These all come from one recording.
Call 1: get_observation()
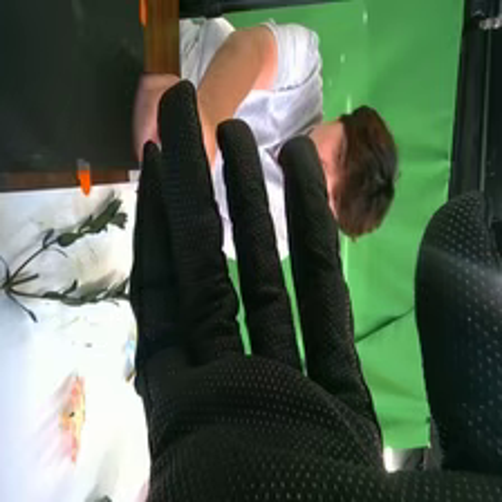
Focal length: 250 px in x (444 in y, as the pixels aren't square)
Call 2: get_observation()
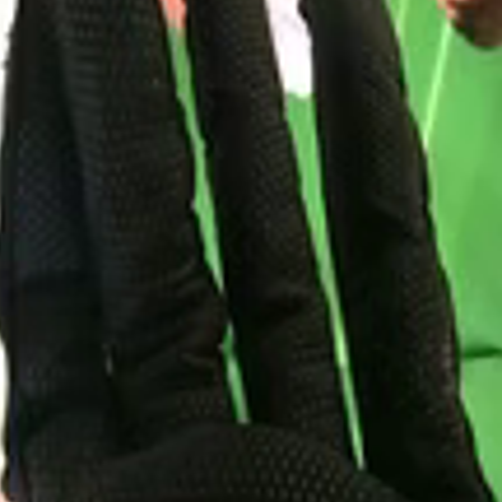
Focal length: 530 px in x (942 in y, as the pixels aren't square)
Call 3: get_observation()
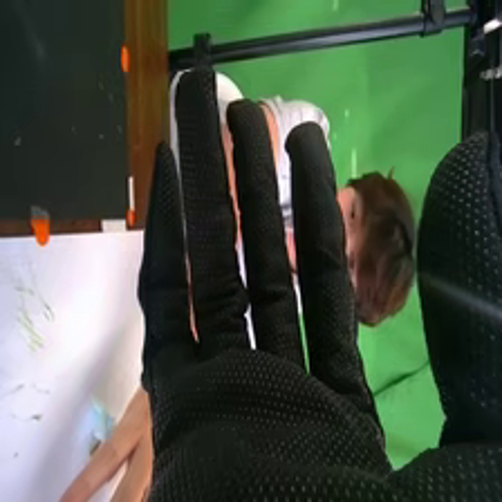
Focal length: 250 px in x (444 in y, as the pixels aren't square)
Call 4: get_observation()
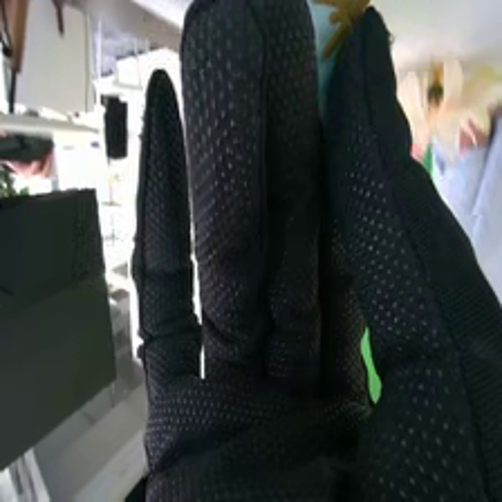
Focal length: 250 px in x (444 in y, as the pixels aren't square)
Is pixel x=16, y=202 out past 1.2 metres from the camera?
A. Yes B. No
B.
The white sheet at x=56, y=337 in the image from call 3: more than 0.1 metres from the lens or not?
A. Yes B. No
A.
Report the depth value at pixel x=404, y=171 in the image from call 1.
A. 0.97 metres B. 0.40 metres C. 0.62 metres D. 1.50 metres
D.
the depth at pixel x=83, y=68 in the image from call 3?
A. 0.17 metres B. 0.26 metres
B.
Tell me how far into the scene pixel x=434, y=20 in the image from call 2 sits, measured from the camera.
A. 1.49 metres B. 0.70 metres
A.
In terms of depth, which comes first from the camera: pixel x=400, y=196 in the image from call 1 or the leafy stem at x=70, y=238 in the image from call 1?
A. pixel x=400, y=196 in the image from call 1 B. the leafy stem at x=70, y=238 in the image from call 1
B.
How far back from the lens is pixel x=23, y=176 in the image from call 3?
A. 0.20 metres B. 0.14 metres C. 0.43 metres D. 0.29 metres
A.
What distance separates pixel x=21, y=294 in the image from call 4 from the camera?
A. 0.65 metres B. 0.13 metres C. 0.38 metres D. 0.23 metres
A.
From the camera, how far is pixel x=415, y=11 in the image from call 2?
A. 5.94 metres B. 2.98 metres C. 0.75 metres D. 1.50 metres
D.
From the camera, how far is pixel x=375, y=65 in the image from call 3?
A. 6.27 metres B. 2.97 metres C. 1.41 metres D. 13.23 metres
C.
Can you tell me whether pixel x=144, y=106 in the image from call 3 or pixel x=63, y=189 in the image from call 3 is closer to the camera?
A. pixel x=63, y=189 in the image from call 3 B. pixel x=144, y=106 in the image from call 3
A.
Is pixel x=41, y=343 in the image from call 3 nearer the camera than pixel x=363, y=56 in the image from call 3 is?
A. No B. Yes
B.
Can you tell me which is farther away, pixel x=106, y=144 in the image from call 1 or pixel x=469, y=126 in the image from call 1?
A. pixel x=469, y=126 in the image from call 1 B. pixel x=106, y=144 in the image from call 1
A.
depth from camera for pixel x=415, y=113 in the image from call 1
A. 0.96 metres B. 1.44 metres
B.
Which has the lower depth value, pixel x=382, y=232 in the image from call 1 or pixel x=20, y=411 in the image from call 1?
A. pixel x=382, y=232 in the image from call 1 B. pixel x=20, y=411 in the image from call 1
B.
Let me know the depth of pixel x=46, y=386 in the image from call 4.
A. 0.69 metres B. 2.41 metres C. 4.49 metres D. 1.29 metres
A.
